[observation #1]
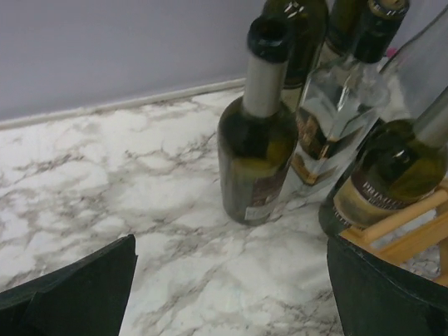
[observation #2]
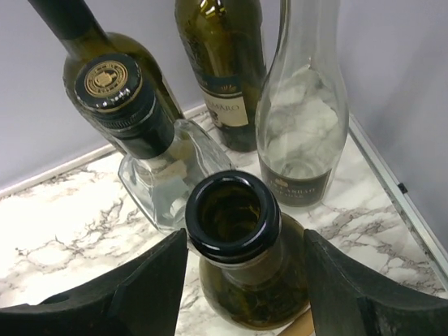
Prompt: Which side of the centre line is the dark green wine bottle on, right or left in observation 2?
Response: left

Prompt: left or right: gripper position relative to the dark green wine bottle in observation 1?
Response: left

